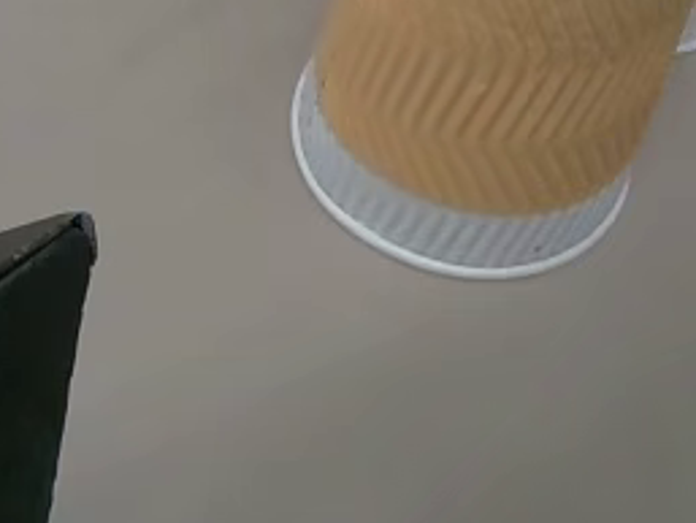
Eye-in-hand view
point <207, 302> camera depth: 7.7 inches
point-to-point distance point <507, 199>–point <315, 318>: 1.7 inches
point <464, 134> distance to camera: 7.3 inches
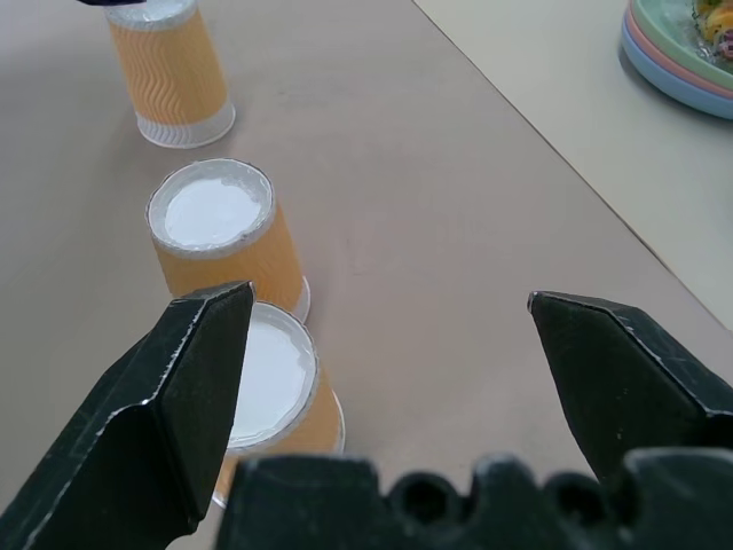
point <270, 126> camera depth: 13.6 inches
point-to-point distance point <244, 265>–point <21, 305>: 6.1 inches
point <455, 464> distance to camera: 8.4 inches
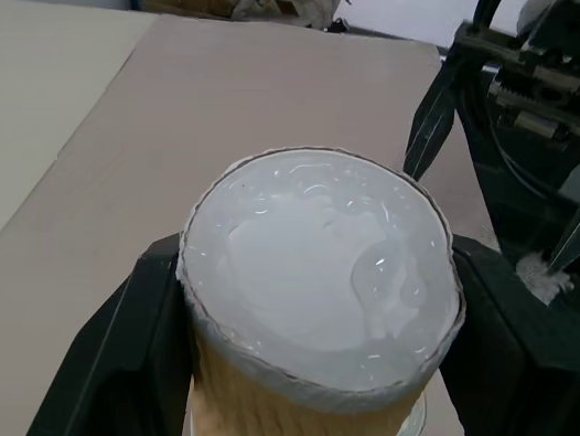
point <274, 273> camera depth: 2.9 inches
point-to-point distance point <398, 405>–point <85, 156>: 15.5 inches
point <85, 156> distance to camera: 15.5 inches
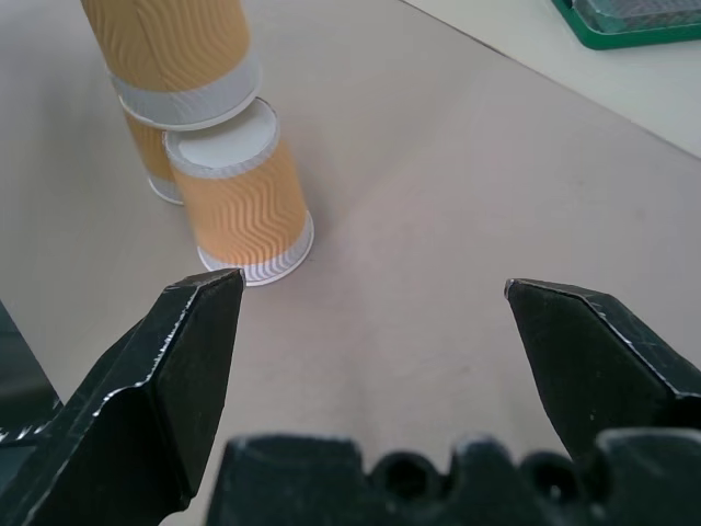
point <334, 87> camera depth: 13.5 inches
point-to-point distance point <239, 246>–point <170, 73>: 3.3 inches
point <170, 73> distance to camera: 6.7 inches
